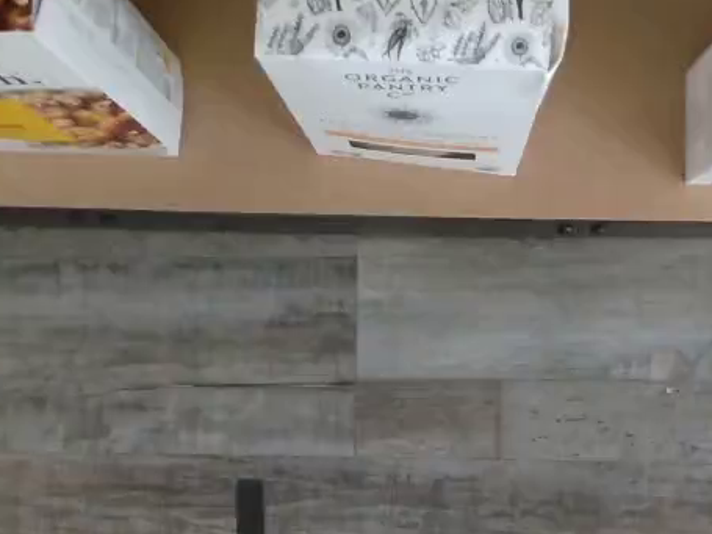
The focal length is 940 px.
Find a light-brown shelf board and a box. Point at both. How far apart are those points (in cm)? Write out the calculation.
Light-brown shelf board: at (603, 160), depth ≈ 55.2 cm
Box: at (412, 68), depth ≈ 38.6 cm
Offset in the image plane ≈ 11.5 cm
Depth offset = 55.2 - 38.6 = 16.6 cm
Total distance = √(offset in the image plane² + depth offset²) = √(11.5² + 16.6²) = 20.2 cm
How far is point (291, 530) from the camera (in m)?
0.63
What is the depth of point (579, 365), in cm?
62.3
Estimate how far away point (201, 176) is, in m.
0.57
